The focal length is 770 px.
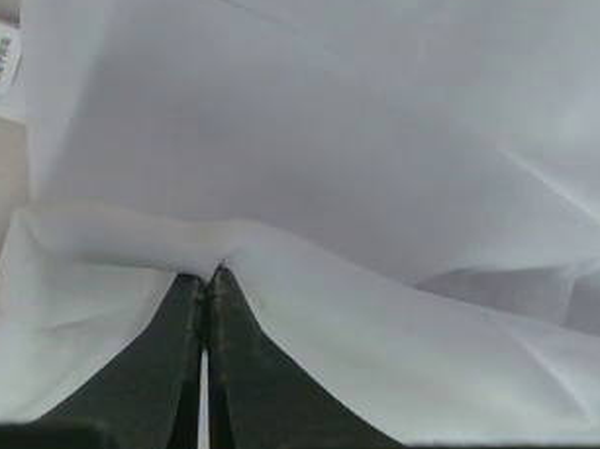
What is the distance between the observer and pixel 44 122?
18.7 centimetres

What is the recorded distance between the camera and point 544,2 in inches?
7.93

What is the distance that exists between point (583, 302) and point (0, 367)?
0.178 metres

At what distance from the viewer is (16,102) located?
0.189 meters

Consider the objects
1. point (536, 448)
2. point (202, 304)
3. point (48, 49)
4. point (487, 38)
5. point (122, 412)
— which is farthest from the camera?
point (487, 38)

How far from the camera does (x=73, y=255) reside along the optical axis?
0.574ft

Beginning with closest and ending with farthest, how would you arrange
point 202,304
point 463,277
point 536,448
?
point 536,448
point 202,304
point 463,277

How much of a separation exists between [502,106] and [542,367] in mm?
81

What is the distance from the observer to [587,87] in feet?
0.706

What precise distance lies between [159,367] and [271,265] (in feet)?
0.363

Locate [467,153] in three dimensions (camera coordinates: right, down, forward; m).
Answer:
(0.045, -0.020, 0.216)

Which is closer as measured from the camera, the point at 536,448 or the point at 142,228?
the point at 536,448

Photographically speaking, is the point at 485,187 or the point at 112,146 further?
the point at 485,187

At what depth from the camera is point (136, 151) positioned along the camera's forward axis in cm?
19.5

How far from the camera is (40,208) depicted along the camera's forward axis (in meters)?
0.177

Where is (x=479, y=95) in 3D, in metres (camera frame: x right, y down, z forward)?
(0.047, -0.035, 0.210)

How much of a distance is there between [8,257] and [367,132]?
0.321 feet

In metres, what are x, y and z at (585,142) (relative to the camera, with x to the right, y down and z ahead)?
(0.079, -0.023, 0.223)

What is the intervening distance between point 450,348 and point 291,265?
59mm

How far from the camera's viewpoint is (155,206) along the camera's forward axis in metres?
0.201

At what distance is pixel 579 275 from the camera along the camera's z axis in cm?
24.6

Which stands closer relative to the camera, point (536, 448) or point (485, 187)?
point (536, 448)
